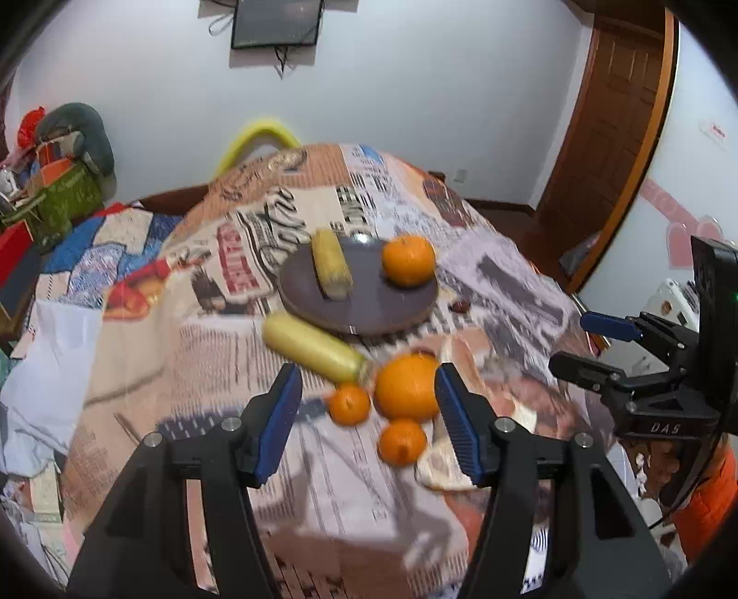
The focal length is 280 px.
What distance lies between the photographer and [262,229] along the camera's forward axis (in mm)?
410

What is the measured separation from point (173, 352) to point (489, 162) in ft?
6.953

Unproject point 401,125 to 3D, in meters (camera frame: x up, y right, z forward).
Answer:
(0.985, 0.178, 1.402)

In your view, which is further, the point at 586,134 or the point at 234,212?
the point at 586,134

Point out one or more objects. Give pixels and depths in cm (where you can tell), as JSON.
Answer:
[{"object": "corn cob", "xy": [330, 268], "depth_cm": 31.7}, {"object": "wooden door", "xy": [609, 120]}, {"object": "orange", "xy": [408, 261], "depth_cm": 33.0}, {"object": "round dark plate", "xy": [365, 307], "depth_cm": 32.6}]

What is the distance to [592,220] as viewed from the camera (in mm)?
1554

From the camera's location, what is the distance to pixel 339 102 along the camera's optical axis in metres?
1.211

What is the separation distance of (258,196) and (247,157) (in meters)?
0.980

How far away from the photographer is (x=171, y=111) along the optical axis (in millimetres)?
906

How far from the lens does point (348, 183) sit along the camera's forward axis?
565 mm

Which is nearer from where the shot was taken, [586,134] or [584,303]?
[584,303]

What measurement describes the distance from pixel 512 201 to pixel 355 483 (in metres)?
2.478

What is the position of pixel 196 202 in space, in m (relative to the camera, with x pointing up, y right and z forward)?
(0.308, -0.563, 0.759)

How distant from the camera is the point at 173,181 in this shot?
3.852 feet

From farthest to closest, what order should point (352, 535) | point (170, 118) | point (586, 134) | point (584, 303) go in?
1. point (586, 134)
2. point (584, 303)
3. point (170, 118)
4. point (352, 535)

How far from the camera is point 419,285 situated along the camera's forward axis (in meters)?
0.357

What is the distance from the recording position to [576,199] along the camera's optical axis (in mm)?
1658

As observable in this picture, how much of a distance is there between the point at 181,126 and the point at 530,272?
5.142 feet
